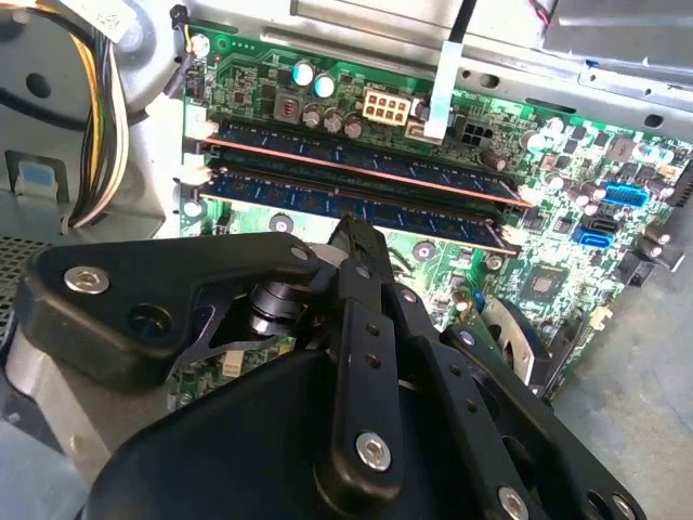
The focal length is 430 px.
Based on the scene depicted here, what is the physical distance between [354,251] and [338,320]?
0.043 metres

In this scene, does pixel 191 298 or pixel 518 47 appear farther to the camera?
pixel 518 47

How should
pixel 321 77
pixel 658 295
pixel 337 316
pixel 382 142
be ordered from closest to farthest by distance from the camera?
pixel 337 316
pixel 321 77
pixel 382 142
pixel 658 295

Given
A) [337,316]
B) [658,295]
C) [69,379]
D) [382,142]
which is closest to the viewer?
[69,379]

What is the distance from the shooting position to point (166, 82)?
19.0 centimetres

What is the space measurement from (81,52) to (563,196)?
22.6 centimetres

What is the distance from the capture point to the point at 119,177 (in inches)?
7.58

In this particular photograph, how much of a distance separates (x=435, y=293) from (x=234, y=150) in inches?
5.12

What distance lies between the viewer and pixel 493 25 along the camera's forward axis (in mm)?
187

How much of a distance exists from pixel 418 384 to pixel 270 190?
11.9 cm

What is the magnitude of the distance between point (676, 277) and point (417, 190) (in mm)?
140

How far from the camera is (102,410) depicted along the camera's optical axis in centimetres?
6.3

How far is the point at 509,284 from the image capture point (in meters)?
0.238

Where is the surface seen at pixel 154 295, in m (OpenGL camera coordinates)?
(-0.033, -0.006, -0.074)

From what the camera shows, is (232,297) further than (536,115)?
No

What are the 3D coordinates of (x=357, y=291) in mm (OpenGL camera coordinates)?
(3, -8, -107)

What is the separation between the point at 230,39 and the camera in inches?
6.84

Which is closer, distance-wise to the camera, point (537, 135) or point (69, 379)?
point (69, 379)

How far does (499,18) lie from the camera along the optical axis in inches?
7.32

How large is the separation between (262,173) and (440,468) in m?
0.149

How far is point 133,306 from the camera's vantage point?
0.069 meters

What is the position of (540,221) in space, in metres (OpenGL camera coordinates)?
(0.099, 0.019, -0.217)

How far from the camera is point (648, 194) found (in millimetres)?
209
